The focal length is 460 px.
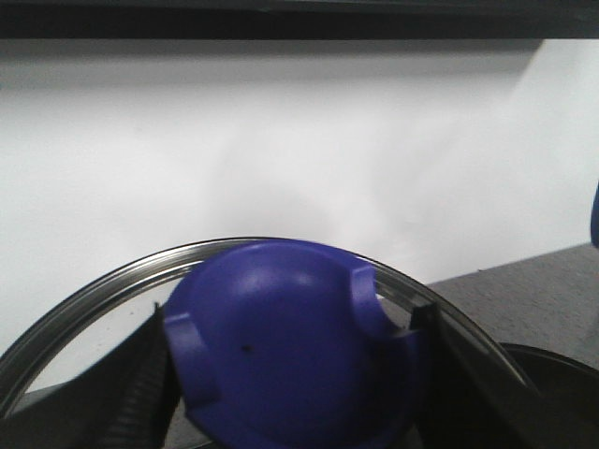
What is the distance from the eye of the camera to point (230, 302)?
4.43 inches

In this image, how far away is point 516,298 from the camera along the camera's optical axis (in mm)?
557

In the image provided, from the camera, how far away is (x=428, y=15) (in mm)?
293

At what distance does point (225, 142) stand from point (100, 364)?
0.919 ft

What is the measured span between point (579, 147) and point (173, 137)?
0.48 m

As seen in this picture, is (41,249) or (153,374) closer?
(153,374)

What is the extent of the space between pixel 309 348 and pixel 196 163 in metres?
0.26

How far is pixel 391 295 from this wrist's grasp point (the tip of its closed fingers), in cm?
8.1

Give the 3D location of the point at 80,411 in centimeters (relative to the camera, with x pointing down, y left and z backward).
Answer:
(2.9, 3.2, -6.7)

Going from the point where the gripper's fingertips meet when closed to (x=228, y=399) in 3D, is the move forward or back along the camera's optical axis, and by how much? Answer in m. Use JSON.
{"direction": "back", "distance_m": 0.021}

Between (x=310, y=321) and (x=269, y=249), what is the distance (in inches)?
0.87

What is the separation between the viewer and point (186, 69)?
0.31m

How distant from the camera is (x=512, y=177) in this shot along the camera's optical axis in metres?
0.53

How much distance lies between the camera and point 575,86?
0.49m

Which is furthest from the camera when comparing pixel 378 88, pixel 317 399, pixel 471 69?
pixel 471 69

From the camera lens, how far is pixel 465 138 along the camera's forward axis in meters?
0.46

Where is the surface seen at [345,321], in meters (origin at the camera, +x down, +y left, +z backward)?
(0.028, -0.011, -0.111)

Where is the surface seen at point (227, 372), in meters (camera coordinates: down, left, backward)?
(0.036, 0.016, -0.100)

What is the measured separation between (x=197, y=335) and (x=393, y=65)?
334 mm

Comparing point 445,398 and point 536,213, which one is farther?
point 536,213

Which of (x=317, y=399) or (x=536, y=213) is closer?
(x=317, y=399)

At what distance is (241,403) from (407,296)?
0.11 meters

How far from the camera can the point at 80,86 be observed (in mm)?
290

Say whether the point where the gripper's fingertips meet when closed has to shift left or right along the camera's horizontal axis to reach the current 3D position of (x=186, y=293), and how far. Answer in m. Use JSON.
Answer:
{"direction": "left", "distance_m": 0.026}

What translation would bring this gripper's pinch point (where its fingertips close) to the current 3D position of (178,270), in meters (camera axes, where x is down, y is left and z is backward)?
(-0.008, 0.047, -0.064)

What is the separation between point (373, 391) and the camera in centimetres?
9.8

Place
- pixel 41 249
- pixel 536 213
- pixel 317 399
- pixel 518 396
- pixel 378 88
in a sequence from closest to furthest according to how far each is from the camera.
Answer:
1. pixel 518 396
2. pixel 317 399
3. pixel 41 249
4. pixel 378 88
5. pixel 536 213
